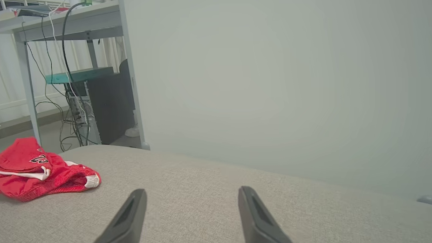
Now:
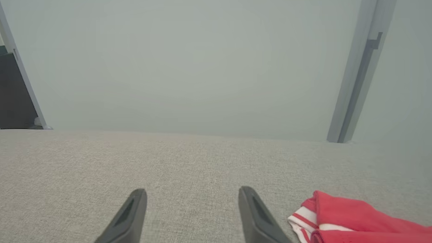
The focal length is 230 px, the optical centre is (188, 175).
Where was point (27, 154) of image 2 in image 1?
[155, 177]
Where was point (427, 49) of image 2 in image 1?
out of view
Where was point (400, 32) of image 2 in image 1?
out of view
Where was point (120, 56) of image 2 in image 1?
[222, 91]
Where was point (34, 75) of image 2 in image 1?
[143, 99]
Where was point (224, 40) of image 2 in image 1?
[330, 84]
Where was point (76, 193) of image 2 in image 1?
[210, 225]
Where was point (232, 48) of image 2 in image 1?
[338, 92]
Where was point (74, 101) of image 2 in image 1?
[172, 125]
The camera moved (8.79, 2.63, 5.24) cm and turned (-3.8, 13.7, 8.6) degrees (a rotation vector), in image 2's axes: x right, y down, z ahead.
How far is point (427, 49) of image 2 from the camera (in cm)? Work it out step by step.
Same point in image 1: out of view, so can't triangulate
Depth: about 47.9 cm
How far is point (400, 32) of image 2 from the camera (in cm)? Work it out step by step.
Same point in image 1: out of view, so can't triangulate
Depth: about 47.7 cm
